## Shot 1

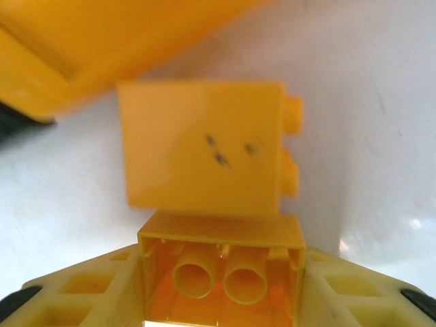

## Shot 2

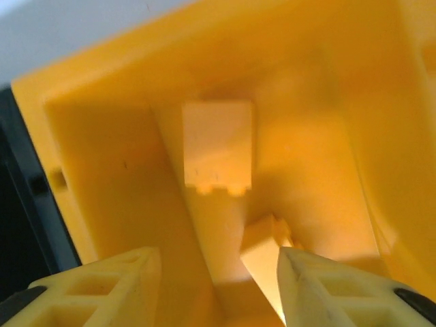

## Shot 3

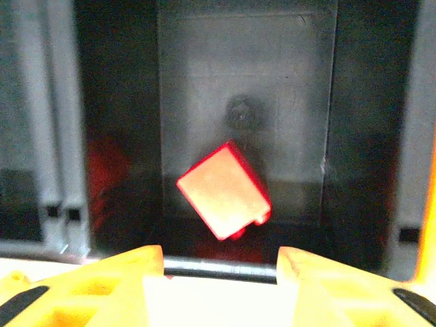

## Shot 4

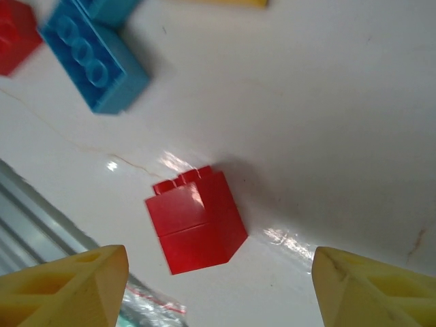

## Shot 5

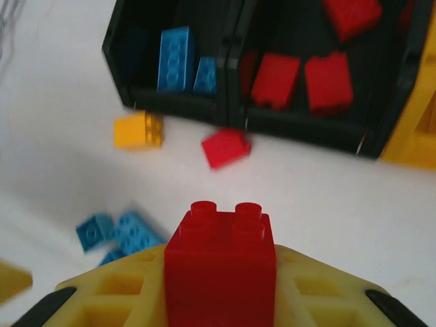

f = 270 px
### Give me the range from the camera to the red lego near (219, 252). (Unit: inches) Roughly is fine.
3

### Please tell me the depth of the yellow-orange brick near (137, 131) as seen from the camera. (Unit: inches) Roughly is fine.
11

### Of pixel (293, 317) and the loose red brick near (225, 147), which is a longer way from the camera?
loose red brick near (225, 147)

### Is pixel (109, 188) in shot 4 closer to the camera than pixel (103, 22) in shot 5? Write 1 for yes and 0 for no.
1

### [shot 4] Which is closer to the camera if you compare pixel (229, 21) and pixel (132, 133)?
pixel (229, 21)

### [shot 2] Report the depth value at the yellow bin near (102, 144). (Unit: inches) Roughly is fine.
4

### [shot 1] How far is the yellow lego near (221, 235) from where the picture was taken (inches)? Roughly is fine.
3

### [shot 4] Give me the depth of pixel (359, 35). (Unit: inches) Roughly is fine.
4

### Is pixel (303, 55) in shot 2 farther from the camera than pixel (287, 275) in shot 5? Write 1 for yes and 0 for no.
1

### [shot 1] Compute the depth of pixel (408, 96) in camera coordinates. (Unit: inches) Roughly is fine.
3

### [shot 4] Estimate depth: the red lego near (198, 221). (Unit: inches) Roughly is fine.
5

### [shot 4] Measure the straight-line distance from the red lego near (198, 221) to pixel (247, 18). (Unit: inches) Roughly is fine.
4

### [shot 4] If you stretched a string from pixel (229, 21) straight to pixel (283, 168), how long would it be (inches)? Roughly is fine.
3

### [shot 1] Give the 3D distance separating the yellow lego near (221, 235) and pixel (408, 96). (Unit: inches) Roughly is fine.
3

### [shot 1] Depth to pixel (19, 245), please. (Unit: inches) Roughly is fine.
5

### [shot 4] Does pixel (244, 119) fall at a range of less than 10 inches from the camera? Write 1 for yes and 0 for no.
1

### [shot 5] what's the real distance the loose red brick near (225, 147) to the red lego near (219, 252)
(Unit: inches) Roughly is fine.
7

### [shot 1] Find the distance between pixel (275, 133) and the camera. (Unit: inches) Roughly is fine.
2

